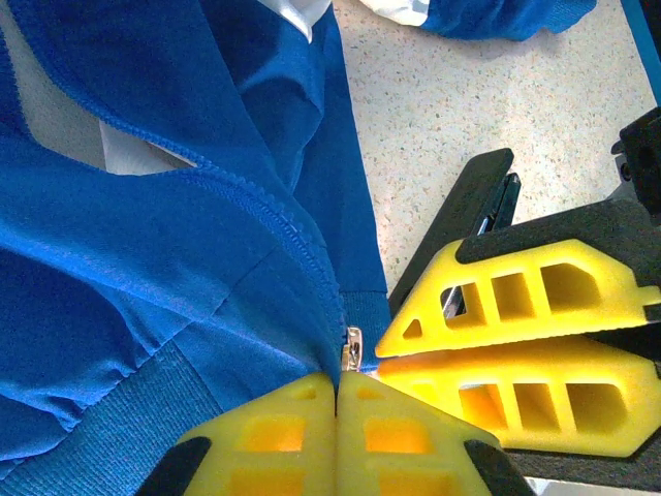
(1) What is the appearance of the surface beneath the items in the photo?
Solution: The surface is pale and covered with small speckles.
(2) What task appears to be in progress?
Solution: Handling a zipper on a blue garment.
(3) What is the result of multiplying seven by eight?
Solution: Seven multiplied by eight equals fifty-six.
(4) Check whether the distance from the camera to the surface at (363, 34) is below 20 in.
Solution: yes
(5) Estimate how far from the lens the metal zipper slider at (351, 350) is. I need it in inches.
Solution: ~3.9 in
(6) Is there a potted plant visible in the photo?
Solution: No, there is not.
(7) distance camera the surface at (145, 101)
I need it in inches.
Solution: ~6.8 in
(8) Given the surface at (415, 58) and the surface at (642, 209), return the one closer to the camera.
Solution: the surface at (642, 209)
